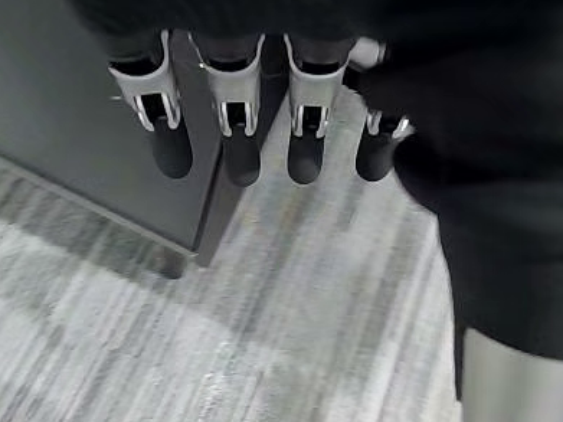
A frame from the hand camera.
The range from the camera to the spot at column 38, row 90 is 0.300 meters.
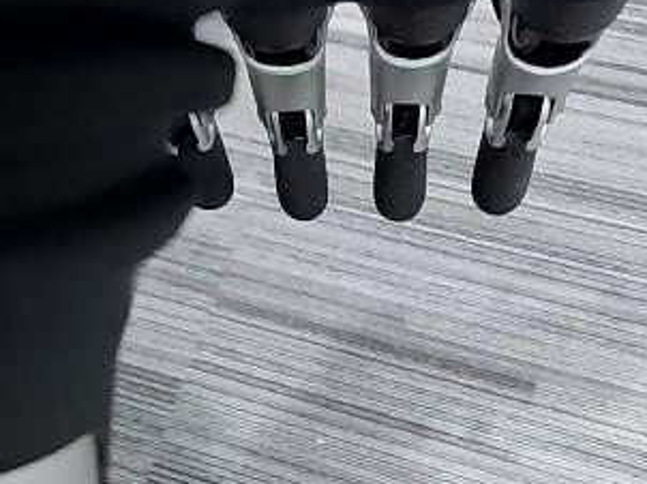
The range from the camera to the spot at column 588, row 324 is 0.639 meters.
